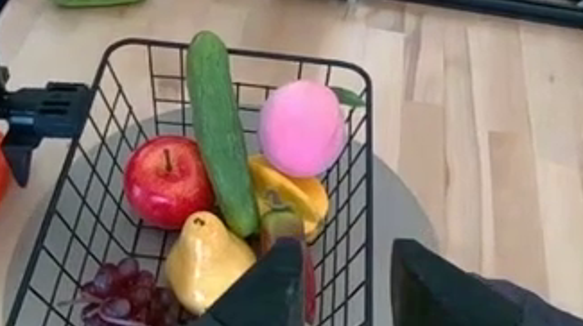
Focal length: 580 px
To be in the horizontal centre of the wrist-camera image, the tomato at [162, 183] would need to be nudged to the right.
the on-screen vertical direction for getting the cucumber to the tomato at [162, 183] is down
